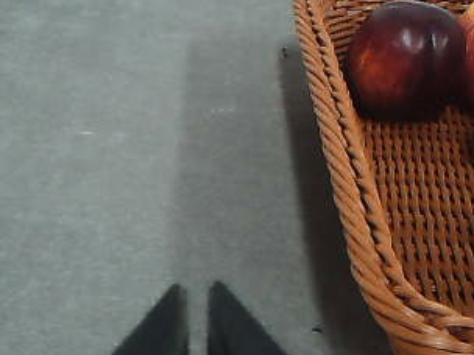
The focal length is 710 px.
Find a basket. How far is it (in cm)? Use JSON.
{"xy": [417, 189], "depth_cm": 33.7}
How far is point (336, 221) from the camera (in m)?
0.324
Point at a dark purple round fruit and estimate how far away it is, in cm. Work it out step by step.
Pixel: (407, 49)
Edges: (405, 0), (405, 119)
Span in the image = 119 - 0 = 119 px
True span ~ 6.3 cm
Depth = focal length * true span / span in the image = 710 * 6.3 / 119 = 37.6 cm
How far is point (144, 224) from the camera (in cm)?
31.2
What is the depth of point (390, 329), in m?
0.201
